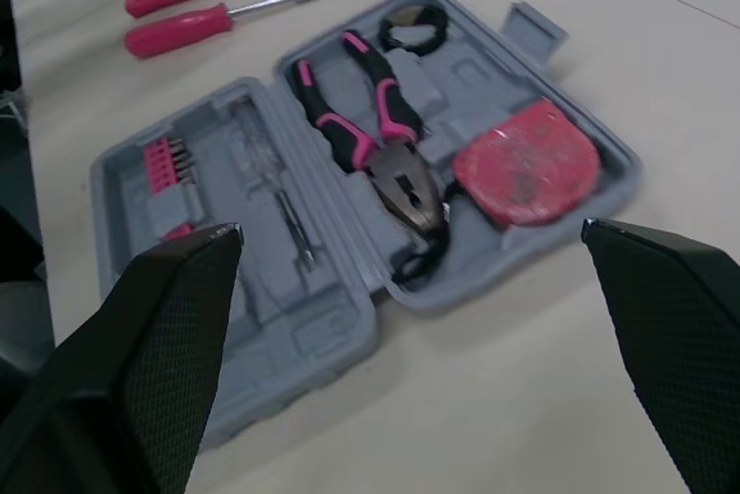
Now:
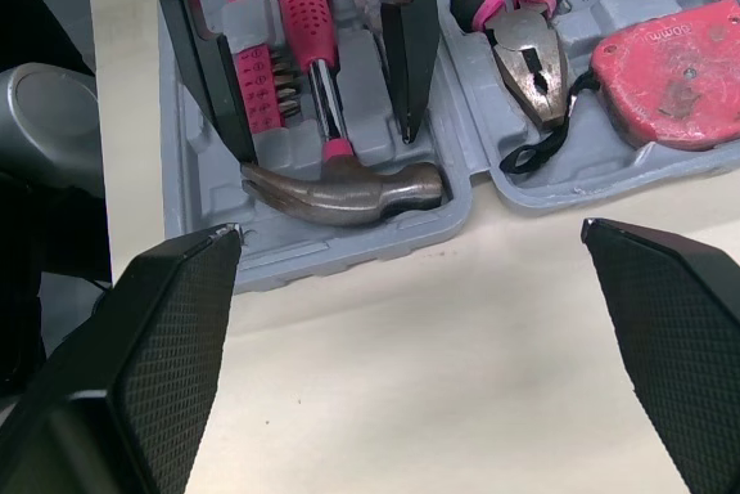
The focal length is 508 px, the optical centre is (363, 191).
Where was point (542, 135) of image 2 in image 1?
[430, 242]
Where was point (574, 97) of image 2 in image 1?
[446, 204]
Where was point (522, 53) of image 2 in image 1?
[396, 179]
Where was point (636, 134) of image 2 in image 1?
[499, 222]
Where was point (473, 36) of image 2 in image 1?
[354, 175]
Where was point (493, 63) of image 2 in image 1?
[374, 193]
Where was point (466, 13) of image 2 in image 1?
[345, 158]
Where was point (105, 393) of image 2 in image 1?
on the gripper
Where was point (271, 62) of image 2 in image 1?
hidden
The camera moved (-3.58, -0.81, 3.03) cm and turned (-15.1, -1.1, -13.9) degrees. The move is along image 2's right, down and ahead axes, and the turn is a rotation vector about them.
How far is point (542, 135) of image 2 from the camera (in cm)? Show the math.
Match in image 1: (430, 242)
Lens distortion: small
With the camera's turn undone = (430, 242) rotated by (15.1, 1.1, 13.9) degrees = (442, 125)
Parallax in x = 442 - 542 = -100 px
Pixels from centre = 442 - 363 = 79 px
Depth = (focal length × move right - pixels from centre × move ahead) / parallax = (508 × (-3.58) - 79 × 3.03) / (-100) = (-1818.64 - 239.37) / (-100) = -2058.01 / (-100) = 20.6 cm
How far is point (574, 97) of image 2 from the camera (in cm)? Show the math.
Match in image 1: (446, 204)
Lens distortion: small
With the camera's turn undone = (446, 204) rotated by (15.1, 1.1, 13.9) degrees = (469, 91)
Parallax in x = 469 - 574 = -105 px
Pixels from centre = 469 - 363 = 106 px
Depth = (focal length × move right - pixels from centre × move ahead) / parallax = (508 × (-3.58) - 106 × 3.03) / (-105) = (-1818.64 - 321.18) / (-105) = -2139.82 / (-105) = 20.4 cm
